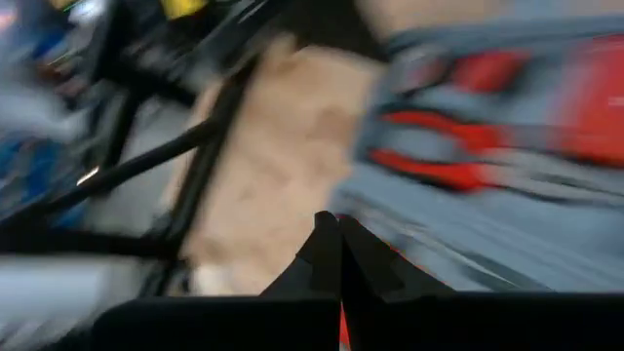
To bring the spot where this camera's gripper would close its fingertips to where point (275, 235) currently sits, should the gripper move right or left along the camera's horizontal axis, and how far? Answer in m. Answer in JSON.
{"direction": "left", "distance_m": 0.051}

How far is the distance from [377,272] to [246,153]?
0.408 metres

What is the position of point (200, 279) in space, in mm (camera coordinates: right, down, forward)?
(-167, 153, 474)

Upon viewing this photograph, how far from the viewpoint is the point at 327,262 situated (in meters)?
0.071

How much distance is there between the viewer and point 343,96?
0.327 meters

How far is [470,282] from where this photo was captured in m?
0.188

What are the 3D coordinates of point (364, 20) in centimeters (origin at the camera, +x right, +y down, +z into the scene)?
(3.6, -10.7, 21.4)

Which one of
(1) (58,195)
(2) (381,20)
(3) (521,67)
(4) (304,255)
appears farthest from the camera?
(1) (58,195)

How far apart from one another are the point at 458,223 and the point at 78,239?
0.490 m

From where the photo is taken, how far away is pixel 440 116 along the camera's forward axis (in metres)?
0.235

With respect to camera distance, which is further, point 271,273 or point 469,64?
point 271,273

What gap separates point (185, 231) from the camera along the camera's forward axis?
0.548 meters

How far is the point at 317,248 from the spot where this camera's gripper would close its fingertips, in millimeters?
32

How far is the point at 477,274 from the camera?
186 mm

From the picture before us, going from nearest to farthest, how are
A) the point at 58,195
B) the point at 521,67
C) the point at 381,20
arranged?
the point at 521,67
the point at 381,20
the point at 58,195

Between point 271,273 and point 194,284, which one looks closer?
point 271,273

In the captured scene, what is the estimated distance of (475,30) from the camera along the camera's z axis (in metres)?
0.233

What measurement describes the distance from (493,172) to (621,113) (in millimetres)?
64

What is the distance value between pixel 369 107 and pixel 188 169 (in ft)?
1.265

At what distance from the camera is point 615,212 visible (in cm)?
15.0

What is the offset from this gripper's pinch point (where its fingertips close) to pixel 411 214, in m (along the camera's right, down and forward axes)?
(0.063, 0.008, 0.123)

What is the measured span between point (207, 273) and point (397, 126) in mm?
350

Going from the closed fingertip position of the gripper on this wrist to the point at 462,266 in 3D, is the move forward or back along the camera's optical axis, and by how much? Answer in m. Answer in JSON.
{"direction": "forward", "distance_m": 0.085}

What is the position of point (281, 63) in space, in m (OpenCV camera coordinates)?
(-0.042, -0.157, 0.438)

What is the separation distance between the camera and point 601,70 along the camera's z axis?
16.9cm

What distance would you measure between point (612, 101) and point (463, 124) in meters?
0.076

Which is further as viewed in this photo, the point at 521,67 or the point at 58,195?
the point at 58,195
